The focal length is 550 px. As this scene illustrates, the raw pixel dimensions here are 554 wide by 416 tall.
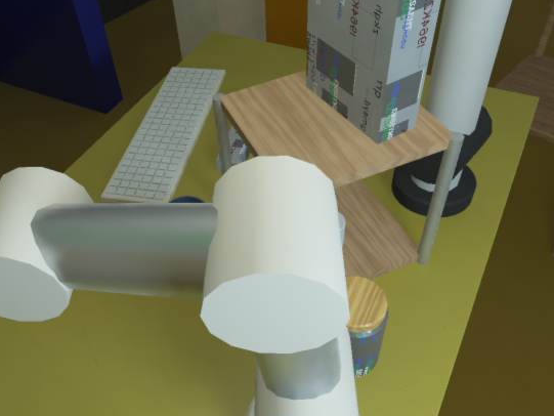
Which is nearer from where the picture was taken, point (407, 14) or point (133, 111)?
point (407, 14)

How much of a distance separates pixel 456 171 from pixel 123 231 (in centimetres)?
57.6

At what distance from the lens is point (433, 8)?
59.8cm

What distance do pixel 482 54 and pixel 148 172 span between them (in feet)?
1.917

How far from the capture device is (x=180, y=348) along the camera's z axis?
77.7 centimetres

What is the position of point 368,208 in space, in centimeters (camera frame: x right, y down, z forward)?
(15.0, 0.1, 93.8)

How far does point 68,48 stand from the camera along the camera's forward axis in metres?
2.469

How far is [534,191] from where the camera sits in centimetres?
226.1

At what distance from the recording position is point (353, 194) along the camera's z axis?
0.962m

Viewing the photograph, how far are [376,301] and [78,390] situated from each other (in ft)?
1.381

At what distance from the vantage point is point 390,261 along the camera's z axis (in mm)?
861

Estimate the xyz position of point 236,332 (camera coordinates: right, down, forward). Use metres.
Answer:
(-0.031, 0.093, 0.408)

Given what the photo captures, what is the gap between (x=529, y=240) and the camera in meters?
2.091

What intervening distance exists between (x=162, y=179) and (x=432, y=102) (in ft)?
1.575

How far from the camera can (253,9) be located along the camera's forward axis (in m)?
2.524
